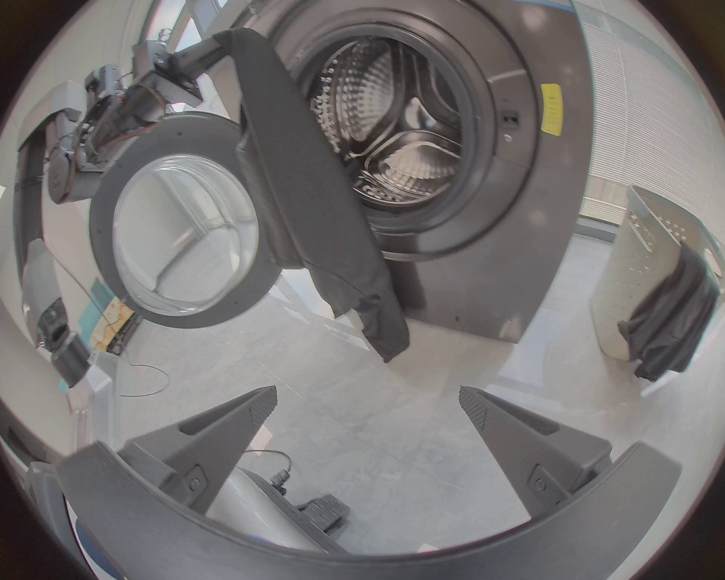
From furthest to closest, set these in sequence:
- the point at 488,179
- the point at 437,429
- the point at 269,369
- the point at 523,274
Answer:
the point at 269,369, the point at 437,429, the point at 523,274, the point at 488,179

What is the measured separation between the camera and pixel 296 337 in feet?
2.075

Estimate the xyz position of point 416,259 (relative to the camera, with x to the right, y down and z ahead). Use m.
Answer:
(0.105, -0.057, 0.378)

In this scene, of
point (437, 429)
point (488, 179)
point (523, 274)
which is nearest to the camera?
point (488, 179)

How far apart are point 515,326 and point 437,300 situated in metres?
0.185

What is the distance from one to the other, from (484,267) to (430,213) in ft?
0.429

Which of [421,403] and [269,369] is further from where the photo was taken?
[269,369]

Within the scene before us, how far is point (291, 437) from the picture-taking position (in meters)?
0.413

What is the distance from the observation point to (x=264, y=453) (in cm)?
39.4

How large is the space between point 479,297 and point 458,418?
0.260 meters

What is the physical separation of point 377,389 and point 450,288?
0.967 ft

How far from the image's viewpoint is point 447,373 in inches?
16.43

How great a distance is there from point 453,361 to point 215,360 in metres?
0.878

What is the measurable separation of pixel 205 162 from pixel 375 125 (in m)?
0.451

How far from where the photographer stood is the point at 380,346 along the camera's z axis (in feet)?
1.592

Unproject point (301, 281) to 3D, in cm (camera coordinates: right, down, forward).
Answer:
(-26.7, -3.1, 82.5)

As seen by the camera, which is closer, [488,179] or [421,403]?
[488,179]

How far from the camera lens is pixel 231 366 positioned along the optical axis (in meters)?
0.629

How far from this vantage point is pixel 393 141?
1.532ft

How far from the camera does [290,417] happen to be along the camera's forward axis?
45.2cm

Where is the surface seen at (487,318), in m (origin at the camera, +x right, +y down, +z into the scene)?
(0.272, 0.065, 0.383)

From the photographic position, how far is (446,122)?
0.361 m

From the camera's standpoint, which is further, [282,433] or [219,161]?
[282,433]
